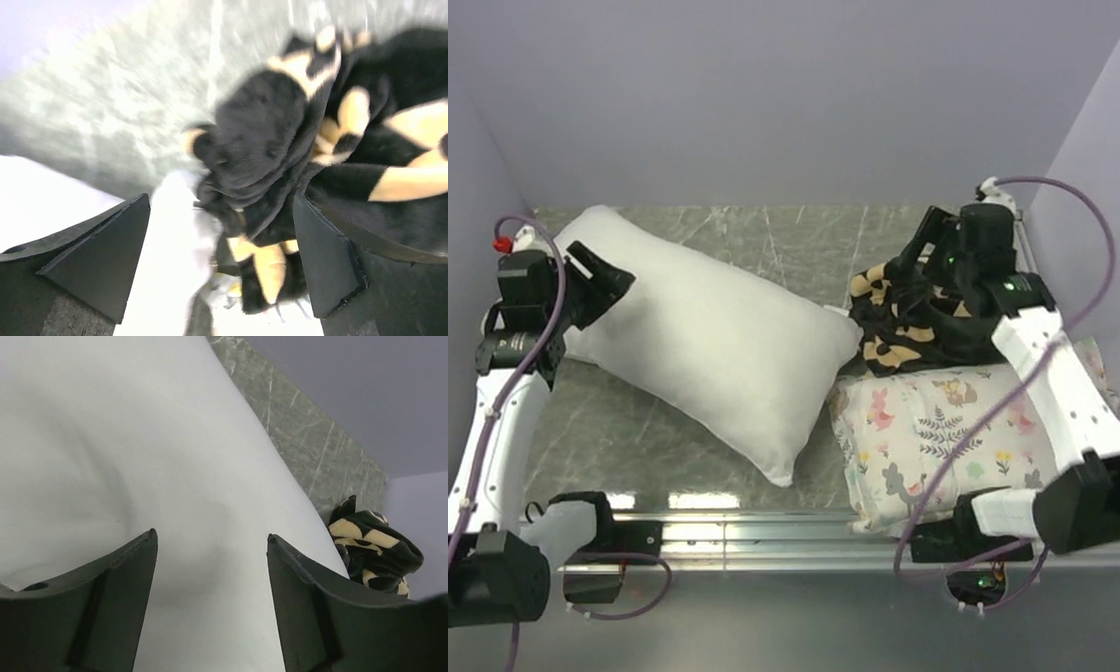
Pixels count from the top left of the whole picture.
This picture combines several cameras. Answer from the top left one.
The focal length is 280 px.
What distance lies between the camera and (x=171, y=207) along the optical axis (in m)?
0.35

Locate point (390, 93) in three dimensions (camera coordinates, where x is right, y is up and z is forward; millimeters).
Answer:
(142, 64, 241)

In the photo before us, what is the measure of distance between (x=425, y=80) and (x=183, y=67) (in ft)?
1.07

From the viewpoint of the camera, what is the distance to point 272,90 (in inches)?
8.91

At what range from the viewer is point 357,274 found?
0.240 ft

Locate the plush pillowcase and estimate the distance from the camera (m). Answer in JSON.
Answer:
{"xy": [280, 147], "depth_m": 0.211}

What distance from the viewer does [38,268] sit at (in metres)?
0.06

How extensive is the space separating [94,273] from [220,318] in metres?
0.28

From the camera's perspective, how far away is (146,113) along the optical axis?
454 mm

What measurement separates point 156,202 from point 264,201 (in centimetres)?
18.8

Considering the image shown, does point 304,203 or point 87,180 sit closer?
point 304,203

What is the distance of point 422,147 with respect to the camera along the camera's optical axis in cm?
21.3

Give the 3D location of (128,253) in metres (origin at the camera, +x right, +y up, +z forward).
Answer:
(-0.044, -0.038, 0.118)

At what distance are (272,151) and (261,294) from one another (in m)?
0.18

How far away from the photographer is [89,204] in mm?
384

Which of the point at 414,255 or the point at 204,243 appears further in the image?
the point at 204,243

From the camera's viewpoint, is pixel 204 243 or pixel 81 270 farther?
pixel 204 243

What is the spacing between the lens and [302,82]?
0.23 meters
